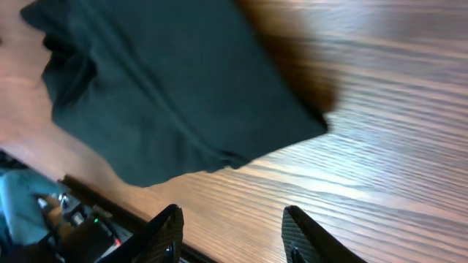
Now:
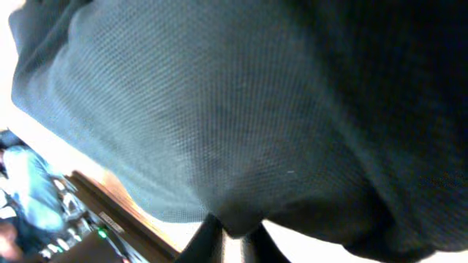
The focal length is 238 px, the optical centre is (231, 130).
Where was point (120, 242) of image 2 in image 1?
[110, 225]
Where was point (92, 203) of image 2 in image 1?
[85, 198]
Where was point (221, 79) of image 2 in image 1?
[155, 104]
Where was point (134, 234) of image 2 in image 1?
[122, 214]
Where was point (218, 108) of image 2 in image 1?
[156, 116]
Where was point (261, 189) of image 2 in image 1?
[180, 152]
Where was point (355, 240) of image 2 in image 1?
on the gripper
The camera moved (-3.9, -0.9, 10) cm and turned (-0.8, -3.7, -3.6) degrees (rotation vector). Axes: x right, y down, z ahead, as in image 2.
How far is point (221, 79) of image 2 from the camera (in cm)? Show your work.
Match in image 1: (155, 104)
Lens distortion: small
With the camera's turn undone = (155, 104) rotated by (0.8, 3.7, 3.6) degrees = (173, 97)
Disparity in x = 173 - 221 = -48 px
Pixels from centre = 173 - 231 = -58 px
Depth = (focal length * move right - pixels from centre * move ahead) / disparity = (238 * (-3.9) - (-58) * 10) / (-48) = (-928.2 - (-580)) / (-48) = -348.2 / (-48) = 7.3 cm
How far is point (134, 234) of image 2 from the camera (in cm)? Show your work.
Match in image 1: (122, 214)
Lens distortion: small
With the camera's turn undone = (122, 214) rotated by (0.8, 3.7, 3.6) degrees = (136, 202)
Disparity in y = 202 - 234 = -32 px
Pixels from centre = 202 - 130 = 72 px
Depth = (focal length * move down - pixels from centre * move ahead) / disparity = (238 * (-0.9) - 72 * 10) / (-32) = (-214.2 - 720) / (-32) = -934.2 / (-32) = 29.2 cm
